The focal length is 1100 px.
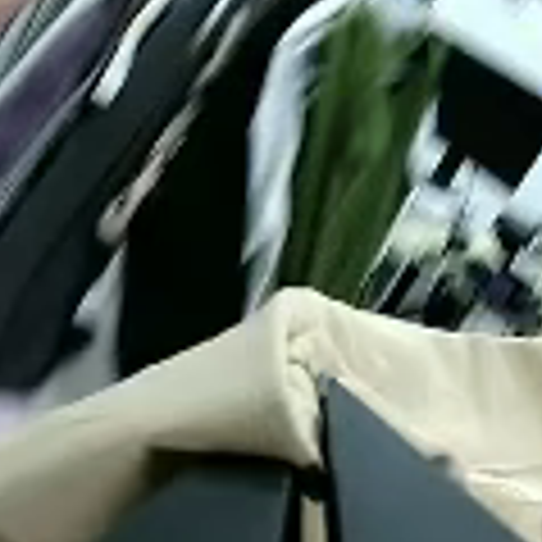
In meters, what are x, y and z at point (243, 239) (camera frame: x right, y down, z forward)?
(-0.027, -0.032, 1.080)

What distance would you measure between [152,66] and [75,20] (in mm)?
105

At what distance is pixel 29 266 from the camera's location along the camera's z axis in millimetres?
1089

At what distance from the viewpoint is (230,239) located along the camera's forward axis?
1079 mm

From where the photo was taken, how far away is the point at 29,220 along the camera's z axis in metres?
1.08

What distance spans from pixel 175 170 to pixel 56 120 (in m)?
0.13

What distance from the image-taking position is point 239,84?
1.05 metres

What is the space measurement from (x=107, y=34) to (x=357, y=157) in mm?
276

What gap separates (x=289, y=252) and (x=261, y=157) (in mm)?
103

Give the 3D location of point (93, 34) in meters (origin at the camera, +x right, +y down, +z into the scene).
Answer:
(-0.176, -0.235, 1.082)

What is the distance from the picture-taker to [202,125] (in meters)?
1.05

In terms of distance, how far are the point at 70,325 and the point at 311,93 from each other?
13.19 inches

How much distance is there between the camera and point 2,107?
1.10 metres

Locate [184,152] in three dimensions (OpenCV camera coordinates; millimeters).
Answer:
(-83, -114, 1055)

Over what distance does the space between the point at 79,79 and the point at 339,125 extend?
10.18 inches

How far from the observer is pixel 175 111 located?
1.05 m

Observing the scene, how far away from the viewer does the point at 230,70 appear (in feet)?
3.44

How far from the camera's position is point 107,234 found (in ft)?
3.50
